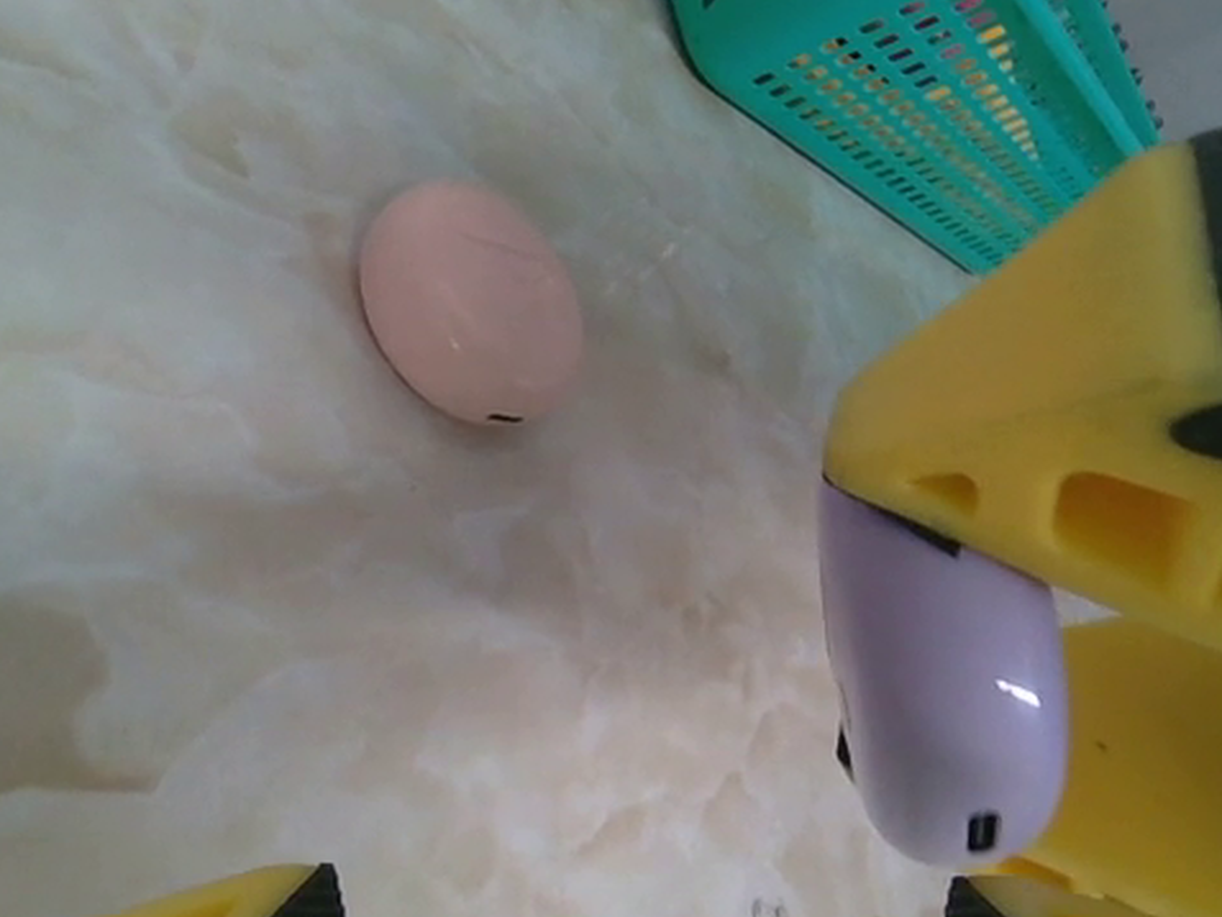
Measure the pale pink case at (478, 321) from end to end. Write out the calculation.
True size ≈ 4.9 cm
Edges: (402, 194), (537, 418)
Size in pixels = √((537 − 402)² + (418 − 194)²) = 262 px
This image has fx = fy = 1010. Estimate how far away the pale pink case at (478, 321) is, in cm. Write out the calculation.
Distance from the camera = focal length × true size ÷ size in pixels = 1010 × 4.9 ÷ 262 = 18.9 cm
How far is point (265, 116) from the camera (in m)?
0.190
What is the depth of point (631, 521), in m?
0.234
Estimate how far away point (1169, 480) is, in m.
0.074
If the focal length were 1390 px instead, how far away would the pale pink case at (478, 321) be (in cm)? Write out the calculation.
Distance from the camera = focal length × true size ÷ size in pixels = 1390 × 4.9 ÷ 262 = 26.0 cm
